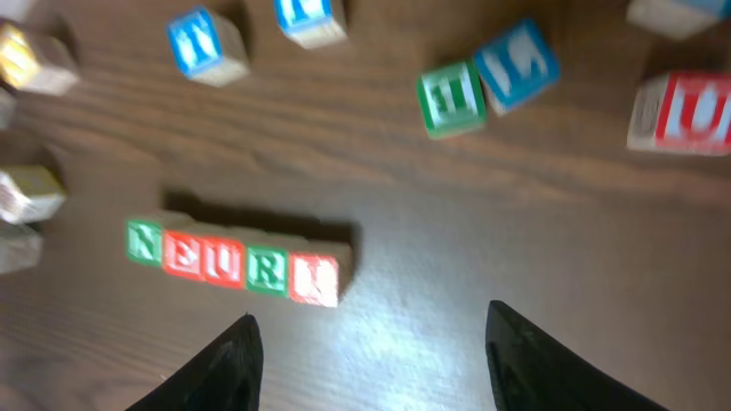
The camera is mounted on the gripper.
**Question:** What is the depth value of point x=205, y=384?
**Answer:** 6.6 cm

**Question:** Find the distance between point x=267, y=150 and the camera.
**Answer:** 24.7 cm

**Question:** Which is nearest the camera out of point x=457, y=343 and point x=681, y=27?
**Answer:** Point x=681, y=27

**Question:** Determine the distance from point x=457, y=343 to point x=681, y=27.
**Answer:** 20.2 cm

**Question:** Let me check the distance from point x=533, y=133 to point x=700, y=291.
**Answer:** 12.1 cm

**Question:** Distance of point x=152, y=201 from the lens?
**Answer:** 27.8 cm

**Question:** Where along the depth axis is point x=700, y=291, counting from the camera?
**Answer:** 19.5 cm

